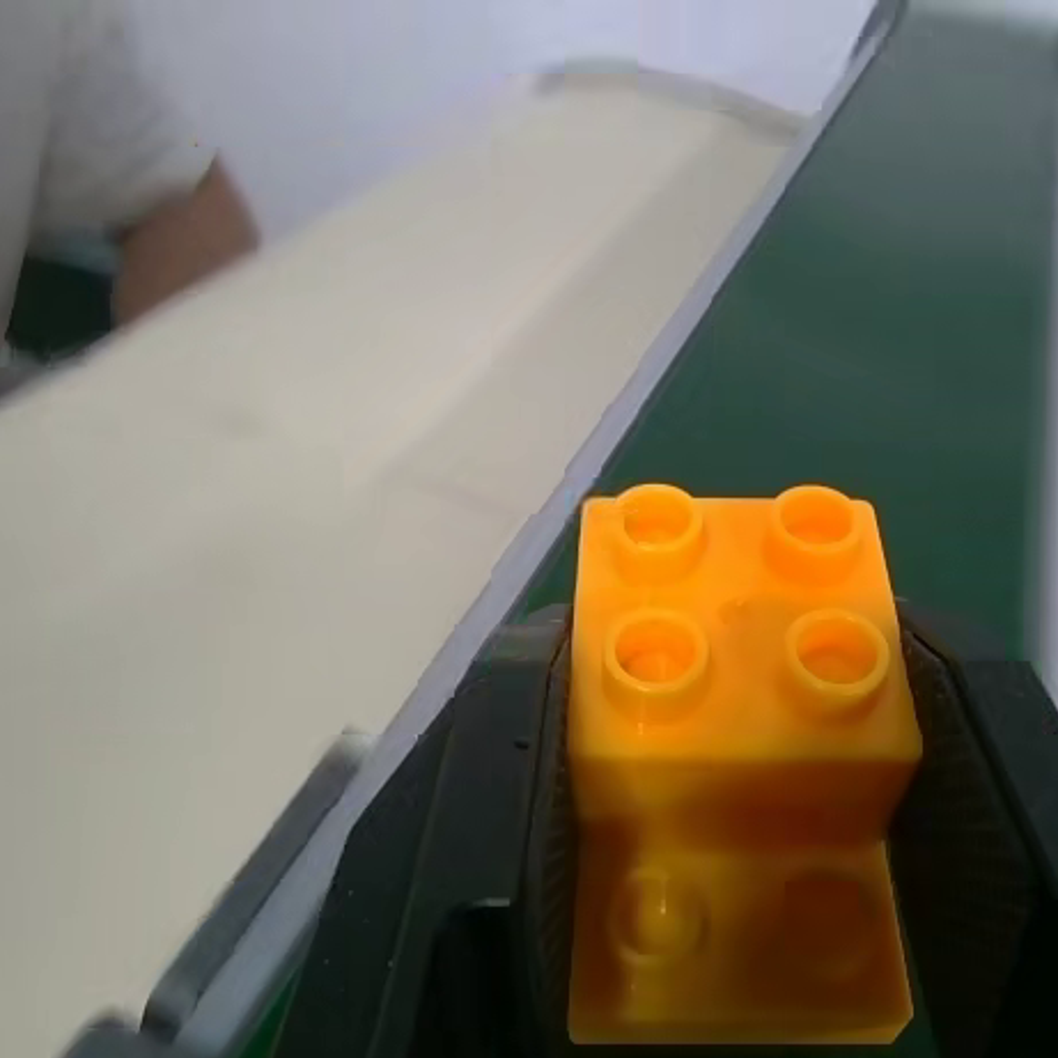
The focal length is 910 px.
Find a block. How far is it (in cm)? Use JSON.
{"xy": [747, 730], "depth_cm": 7.8}
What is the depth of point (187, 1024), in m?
0.088
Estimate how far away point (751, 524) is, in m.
0.097
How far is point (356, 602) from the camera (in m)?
0.221
